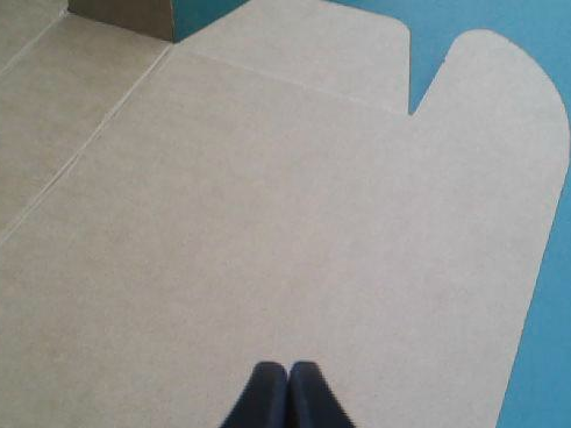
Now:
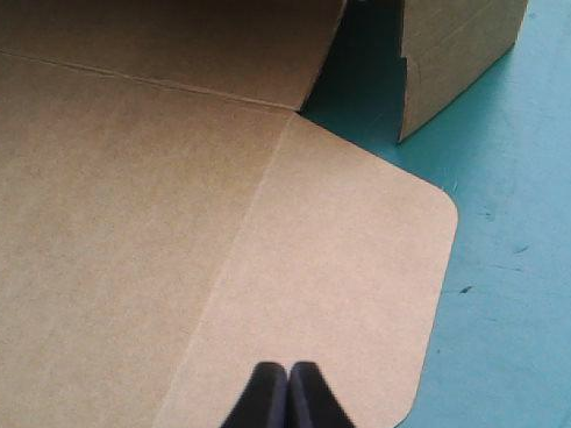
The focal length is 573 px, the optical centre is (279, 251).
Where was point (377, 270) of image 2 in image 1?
hidden
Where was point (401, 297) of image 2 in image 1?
hidden
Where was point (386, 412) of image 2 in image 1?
out of view
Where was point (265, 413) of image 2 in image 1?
on the gripper
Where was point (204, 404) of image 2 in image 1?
out of view
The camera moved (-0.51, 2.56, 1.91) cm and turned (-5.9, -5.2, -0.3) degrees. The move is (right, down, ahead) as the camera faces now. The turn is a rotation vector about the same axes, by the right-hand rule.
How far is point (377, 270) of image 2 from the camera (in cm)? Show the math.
In image 1: hidden, so can't triangulate
Depth ~ 26.4 cm
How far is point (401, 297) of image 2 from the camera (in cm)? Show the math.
In image 1: hidden, so can't triangulate
Depth ~ 25.7 cm
